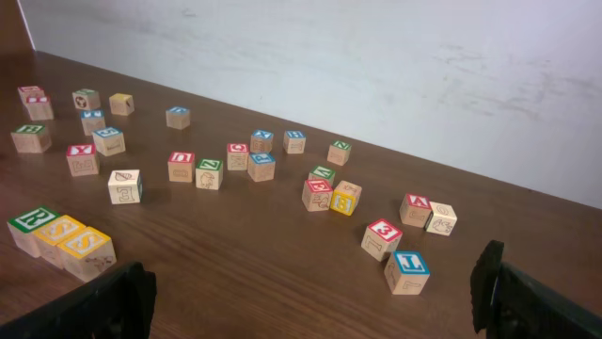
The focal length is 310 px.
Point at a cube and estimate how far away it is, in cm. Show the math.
Position in the image: (406, 269)
Edges: (385, 273), (429, 273)
Size in the image = 429 - 385 = 44 px
Physical size ≈ 4.3 cm
Distance = focal length * physical size / size in the image = 310 * 4.3 / 44 = 30.3 cm
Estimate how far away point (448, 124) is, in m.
0.558
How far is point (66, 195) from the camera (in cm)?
36.1
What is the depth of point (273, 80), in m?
0.642
